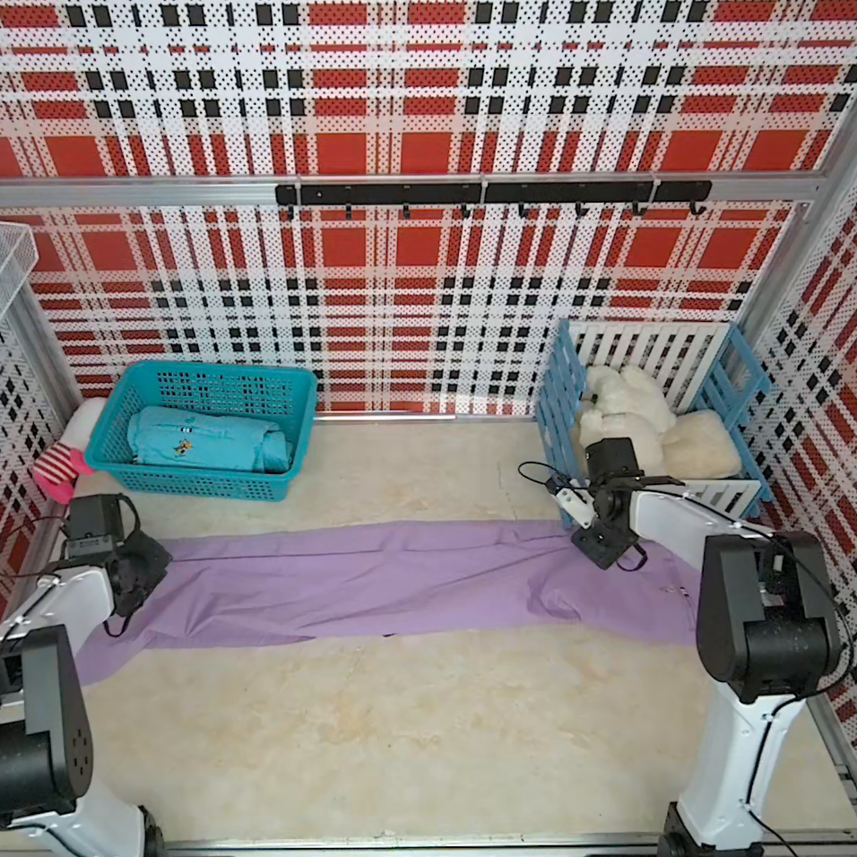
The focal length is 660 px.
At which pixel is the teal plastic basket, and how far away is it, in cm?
(167, 429), 110.0 cm
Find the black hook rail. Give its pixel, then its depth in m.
(642, 193), 0.906 m
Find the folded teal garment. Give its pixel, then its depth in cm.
(167, 434), 109.8 cm
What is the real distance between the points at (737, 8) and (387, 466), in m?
0.770
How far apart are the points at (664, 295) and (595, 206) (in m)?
0.217
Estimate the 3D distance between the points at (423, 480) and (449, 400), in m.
0.203
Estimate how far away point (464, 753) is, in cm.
85.5
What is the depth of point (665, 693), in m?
0.912
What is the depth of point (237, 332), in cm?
115.3
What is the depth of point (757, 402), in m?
1.105
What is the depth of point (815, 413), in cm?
96.9
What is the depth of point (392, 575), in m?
1.004
